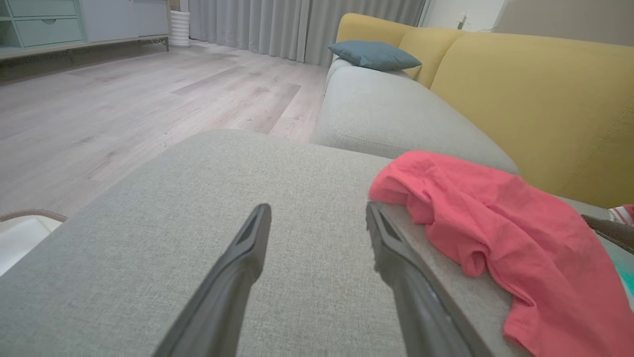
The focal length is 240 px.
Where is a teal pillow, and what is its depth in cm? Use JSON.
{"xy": [373, 55], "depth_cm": 150.8}
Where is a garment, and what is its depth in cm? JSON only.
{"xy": [502, 227], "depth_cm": 21.5}
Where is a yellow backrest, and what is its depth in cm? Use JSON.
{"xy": [540, 88], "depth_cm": 68.0}
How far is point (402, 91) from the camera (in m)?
1.022
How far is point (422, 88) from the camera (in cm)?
128.7
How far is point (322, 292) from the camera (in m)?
0.197
